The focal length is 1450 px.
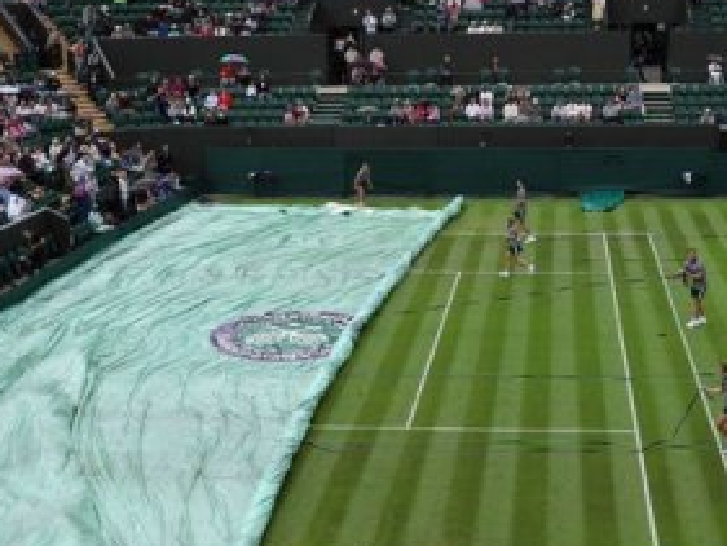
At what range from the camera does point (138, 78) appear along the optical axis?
54.5m

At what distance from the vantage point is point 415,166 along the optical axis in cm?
4904

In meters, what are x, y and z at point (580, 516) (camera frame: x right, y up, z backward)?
(2.99, -3.34, -19.95)

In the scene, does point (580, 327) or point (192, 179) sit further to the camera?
point (192, 179)

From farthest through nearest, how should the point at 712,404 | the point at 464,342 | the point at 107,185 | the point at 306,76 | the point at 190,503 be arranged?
the point at 306,76 → the point at 107,185 → the point at 464,342 → the point at 712,404 → the point at 190,503

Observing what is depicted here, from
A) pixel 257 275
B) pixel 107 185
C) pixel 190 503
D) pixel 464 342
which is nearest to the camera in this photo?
pixel 190 503

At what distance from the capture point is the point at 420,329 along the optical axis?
99.6ft

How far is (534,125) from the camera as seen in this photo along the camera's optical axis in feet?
160

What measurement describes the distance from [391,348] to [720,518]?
10377 millimetres

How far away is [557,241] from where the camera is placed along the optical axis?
40.3 metres

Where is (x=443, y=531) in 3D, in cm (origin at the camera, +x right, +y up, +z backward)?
(108, -347, -1951)

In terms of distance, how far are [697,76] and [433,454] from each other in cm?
3537

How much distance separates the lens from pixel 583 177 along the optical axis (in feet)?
158

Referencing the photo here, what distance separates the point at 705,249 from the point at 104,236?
52.8 ft

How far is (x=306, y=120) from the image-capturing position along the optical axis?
5116 cm

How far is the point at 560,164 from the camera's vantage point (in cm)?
4843

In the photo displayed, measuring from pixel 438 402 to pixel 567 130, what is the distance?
2506 cm

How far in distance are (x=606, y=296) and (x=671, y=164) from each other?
626 inches

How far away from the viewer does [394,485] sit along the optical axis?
70.0 feet

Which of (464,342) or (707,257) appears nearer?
(464,342)

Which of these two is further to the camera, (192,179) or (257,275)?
(192,179)

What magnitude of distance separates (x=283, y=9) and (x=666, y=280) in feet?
93.8

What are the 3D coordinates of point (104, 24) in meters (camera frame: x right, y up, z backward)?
(-10.13, 9.73, -56.81)
